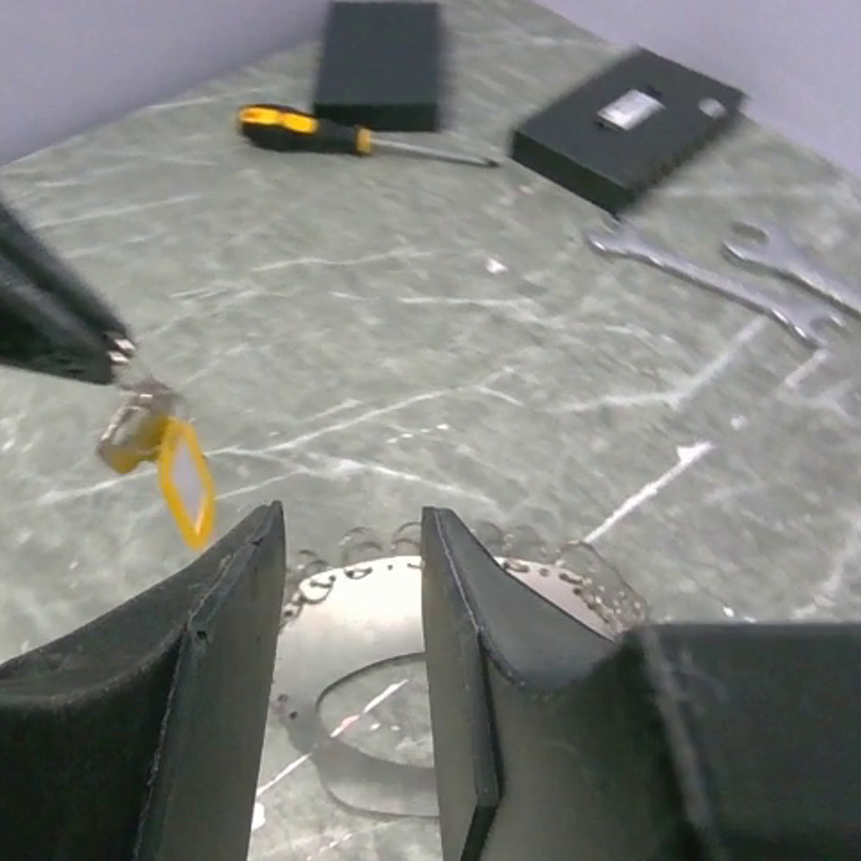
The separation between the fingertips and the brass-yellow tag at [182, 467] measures sixty-nine millimetres.
